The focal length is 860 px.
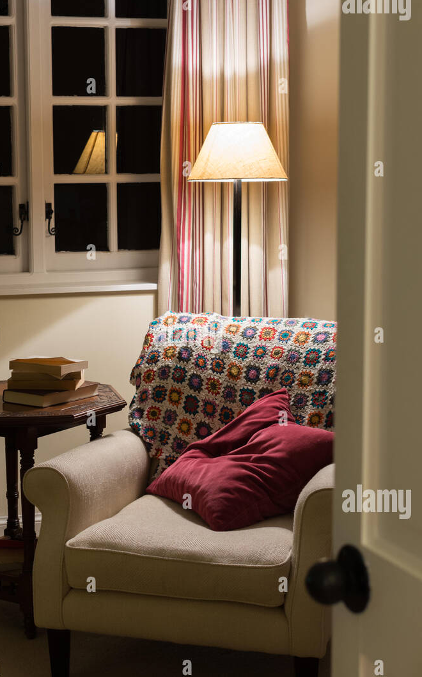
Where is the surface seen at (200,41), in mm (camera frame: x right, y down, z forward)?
(-42, -1160, 3390)

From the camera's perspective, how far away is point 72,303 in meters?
3.42

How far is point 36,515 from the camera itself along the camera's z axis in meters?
3.54

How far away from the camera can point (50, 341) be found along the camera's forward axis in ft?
11.2

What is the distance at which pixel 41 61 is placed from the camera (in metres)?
3.37

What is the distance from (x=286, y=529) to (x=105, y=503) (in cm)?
53

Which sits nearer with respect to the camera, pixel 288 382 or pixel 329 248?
pixel 288 382

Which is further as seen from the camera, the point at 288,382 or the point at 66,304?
the point at 66,304

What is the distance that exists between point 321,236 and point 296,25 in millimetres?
862

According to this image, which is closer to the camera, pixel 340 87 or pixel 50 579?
pixel 340 87

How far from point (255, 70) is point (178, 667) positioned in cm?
224

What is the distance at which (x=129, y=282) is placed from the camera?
354 cm

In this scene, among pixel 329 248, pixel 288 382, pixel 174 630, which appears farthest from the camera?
pixel 329 248

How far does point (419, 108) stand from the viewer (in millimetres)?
743

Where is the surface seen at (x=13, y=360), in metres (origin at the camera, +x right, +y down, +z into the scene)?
(-0.62, 0.07, 2.67)

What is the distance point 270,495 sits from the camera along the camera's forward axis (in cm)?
238

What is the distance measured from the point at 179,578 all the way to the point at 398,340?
1517 millimetres

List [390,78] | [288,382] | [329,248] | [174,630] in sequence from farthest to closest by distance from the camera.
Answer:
1. [329,248]
2. [288,382]
3. [174,630]
4. [390,78]

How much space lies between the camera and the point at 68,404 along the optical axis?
268 cm

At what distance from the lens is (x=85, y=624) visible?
224 centimetres

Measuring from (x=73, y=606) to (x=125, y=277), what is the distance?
1623 mm

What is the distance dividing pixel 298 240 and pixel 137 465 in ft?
4.36

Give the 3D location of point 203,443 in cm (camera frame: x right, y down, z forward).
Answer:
(-2, 32, 263)
